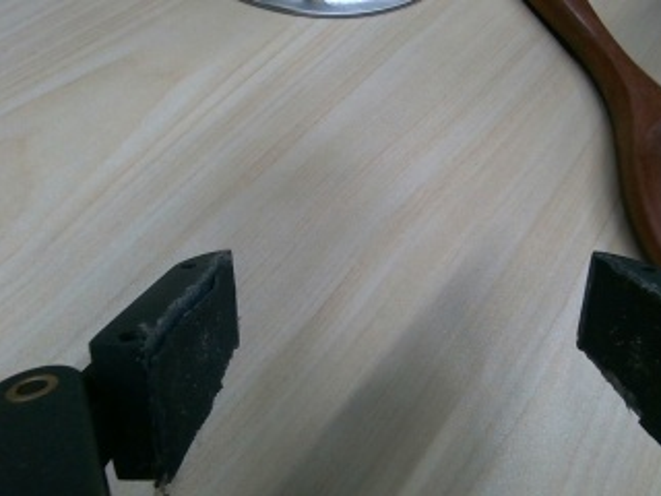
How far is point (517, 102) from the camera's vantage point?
6.90 inches

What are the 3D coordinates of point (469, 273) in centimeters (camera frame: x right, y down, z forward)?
(4.6, 0.8, 14.4)

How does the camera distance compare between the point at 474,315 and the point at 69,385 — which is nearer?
the point at 69,385

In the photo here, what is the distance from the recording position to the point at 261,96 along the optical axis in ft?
0.548

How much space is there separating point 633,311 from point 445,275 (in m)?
0.069

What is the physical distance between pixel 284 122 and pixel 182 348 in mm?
107

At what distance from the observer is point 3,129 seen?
15.4 cm

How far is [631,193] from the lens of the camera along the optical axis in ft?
0.512

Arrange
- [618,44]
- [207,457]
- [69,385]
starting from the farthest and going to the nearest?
[618,44]
[207,457]
[69,385]

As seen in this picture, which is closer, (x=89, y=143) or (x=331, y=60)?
(x=89, y=143)

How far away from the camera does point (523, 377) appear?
132 millimetres

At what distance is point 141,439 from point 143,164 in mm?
106

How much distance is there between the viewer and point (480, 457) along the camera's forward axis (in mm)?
123

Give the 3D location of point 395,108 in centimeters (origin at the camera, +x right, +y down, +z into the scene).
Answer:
(2.5, -5.3, 16.9)

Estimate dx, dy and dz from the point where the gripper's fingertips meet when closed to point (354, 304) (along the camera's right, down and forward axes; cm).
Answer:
(-1.2, 1.0, 2.6)

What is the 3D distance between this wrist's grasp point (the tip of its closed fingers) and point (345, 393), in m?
0.040

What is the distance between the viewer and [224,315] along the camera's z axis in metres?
0.091

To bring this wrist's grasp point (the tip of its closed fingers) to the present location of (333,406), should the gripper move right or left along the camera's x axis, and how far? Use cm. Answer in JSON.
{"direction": "left", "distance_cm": 1.9}

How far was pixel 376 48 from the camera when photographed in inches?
7.11

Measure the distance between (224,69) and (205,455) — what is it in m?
0.131

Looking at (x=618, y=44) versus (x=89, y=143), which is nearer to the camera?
(x=89, y=143)

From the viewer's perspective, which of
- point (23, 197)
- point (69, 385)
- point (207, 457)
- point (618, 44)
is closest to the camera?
point (69, 385)

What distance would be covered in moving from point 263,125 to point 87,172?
0.191 ft

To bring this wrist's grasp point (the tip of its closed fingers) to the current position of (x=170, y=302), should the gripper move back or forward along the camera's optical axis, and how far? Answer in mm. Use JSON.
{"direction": "back", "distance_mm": 37}

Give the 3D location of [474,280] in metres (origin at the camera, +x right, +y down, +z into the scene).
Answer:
(0.047, 0.010, 0.144)

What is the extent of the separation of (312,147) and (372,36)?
2.43 inches

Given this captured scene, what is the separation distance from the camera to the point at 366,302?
0.139 meters
